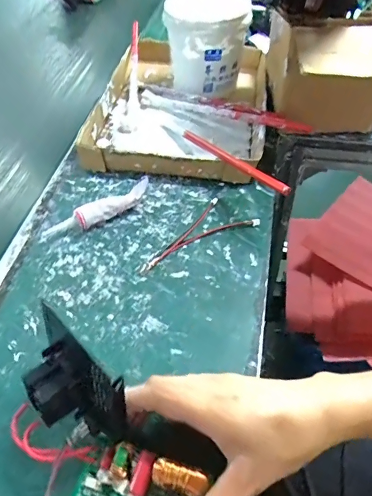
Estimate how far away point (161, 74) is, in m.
0.58
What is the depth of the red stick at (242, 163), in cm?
46.3
